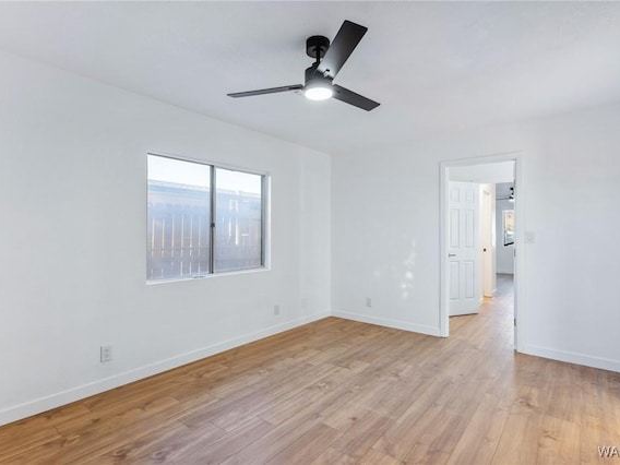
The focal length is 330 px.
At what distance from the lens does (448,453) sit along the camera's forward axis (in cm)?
194

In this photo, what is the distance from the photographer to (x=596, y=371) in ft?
10.1

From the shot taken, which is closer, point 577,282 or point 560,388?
point 560,388

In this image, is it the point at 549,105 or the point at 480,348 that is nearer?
the point at 549,105

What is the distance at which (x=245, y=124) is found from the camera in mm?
3767

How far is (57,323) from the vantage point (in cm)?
249

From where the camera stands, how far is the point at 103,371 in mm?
2712

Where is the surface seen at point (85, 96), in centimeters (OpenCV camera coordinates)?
(-181, -110, 263)

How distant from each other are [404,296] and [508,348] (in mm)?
1304

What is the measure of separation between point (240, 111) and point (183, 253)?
1.58 m

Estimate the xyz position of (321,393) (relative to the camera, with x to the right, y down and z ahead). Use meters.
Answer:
(0.09, 1.32, 2.68)

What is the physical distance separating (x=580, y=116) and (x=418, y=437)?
3410mm

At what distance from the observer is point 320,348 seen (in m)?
3.71

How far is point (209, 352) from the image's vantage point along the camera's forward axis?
137 inches

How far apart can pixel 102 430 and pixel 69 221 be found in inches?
61.0

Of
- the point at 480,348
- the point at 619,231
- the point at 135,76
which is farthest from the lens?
the point at 480,348

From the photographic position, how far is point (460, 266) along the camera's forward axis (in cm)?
521

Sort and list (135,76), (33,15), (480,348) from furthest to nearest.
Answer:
(480,348), (135,76), (33,15)

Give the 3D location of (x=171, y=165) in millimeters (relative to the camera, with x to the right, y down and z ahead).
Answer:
(-1404, -684, 3316)

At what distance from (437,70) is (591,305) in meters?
2.76

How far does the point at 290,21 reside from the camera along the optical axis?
1897 mm

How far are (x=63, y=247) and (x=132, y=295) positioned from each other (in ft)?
2.21

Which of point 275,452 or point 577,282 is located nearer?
point 275,452
